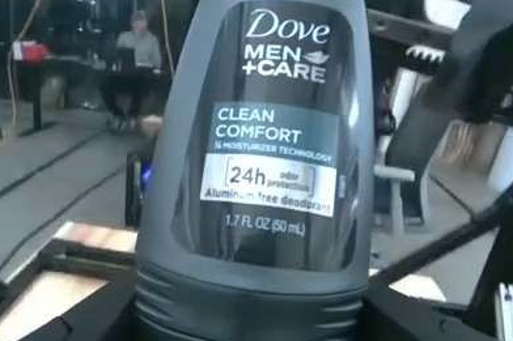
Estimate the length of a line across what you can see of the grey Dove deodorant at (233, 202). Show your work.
Physical size ≈ 4.5 cm
Endpoints: (145, 200), (370, 207)
Size in pixels = √((370 - 145)² + (207 - 200)²) = 225 px
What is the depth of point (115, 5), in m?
4.382
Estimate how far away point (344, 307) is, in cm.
7.9
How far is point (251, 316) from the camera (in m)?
0.075
